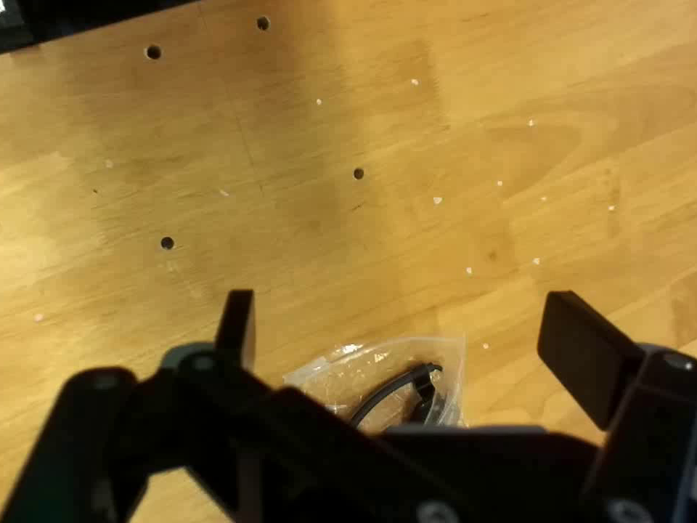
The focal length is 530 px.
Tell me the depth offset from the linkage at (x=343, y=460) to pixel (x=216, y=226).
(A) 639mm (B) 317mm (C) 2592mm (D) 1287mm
B
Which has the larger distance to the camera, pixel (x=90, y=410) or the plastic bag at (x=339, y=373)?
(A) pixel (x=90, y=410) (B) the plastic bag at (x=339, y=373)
B
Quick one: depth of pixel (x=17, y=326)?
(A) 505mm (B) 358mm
B
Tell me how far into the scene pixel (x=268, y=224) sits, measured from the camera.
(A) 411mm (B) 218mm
A
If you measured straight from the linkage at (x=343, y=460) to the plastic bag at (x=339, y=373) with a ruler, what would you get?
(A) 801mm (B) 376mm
B
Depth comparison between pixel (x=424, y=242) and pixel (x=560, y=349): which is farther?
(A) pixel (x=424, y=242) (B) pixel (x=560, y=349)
A
